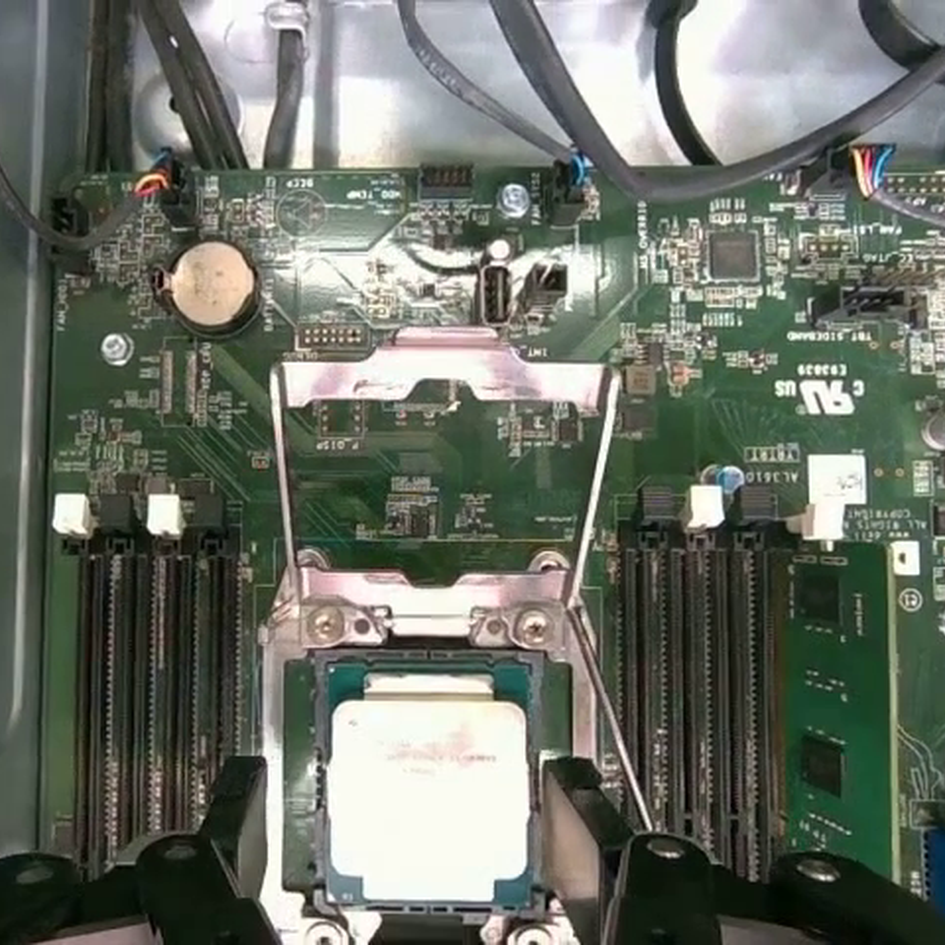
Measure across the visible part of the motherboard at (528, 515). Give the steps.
Physical size ~ 16.9 cm
Edges: (515, 909), (540, 169)
Size in pixels = sqrt((540 - 515)**2 + (909 - 169)**2) = 740 px
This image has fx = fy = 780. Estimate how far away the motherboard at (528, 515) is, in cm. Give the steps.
Distance from the camera = focal length * physical size / size in pixels = 780 * 16.9 / 740 = 17.8 cm
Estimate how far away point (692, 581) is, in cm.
17.4
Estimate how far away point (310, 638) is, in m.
0.17
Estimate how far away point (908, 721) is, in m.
0.17
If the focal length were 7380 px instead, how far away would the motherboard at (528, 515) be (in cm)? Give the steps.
Distance from the camera = focal length * physical size / size in pixels = 7380 * 16.9 / 740 = 168.5 cm
